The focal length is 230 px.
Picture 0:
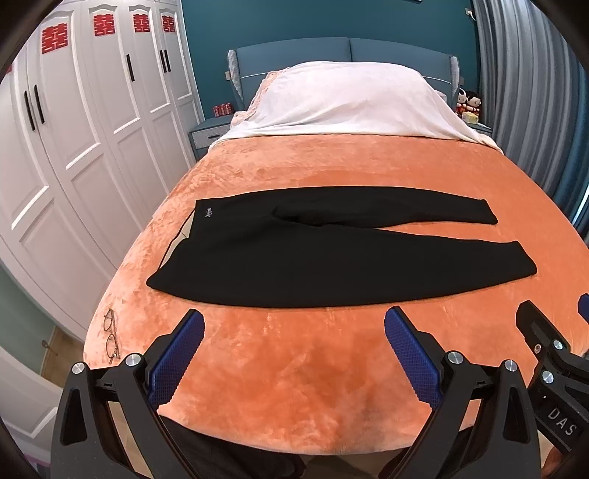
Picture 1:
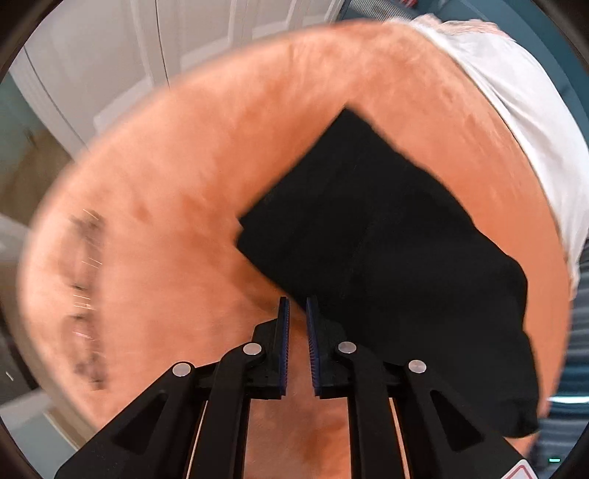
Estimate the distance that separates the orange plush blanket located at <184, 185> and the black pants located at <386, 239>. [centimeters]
15.8 cm.

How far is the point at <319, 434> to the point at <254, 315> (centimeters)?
11.3 cm.

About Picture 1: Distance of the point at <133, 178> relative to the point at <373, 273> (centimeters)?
19.8 cm.

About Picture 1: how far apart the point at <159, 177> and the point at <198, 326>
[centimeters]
11.3 cm.

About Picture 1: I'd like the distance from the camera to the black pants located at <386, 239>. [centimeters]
16.7 cm.

